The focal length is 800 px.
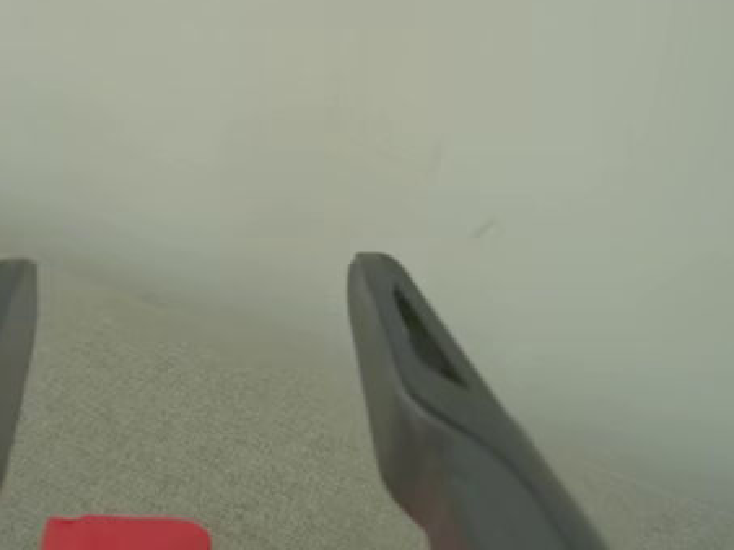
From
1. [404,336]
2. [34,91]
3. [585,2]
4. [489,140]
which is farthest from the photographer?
[34,91]

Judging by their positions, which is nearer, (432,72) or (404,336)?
(404,336)

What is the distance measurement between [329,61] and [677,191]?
0.184 meters

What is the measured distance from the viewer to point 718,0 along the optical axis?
37.1 cm

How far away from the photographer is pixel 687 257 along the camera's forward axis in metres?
0.440

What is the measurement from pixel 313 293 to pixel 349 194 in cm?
7.7

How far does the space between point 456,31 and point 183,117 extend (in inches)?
6.62

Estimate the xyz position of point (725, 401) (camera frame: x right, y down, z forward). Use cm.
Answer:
(19.0, 6.6, 48.0)

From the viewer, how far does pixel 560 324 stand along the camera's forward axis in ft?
1.575

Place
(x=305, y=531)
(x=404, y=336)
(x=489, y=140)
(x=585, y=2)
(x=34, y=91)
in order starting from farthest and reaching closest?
1. (x=34, y=91)
2. (x=489, y=140)
3. (x=585, y=2)
4. (x=305, y=531)
5. (x=404, y=336)

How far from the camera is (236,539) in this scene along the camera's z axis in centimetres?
28.7

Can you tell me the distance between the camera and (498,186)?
0.443m

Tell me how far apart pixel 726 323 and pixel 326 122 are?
0.232 metres

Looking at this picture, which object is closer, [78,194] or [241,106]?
[241,106]

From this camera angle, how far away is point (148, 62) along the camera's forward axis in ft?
1.477

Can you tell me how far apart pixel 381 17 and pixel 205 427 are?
0.221 metres

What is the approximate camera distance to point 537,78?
16.03 inches

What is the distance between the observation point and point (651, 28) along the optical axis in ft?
1.256

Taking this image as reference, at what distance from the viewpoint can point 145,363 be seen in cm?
35.2

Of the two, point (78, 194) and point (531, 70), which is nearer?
point (531, 70)

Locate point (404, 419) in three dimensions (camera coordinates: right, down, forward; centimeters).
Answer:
(0.4, 1.5, 8.9)

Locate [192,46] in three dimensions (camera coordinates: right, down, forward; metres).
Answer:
(-0.098, -0.130, 0.439)

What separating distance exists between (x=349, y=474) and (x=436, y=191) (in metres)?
0.182
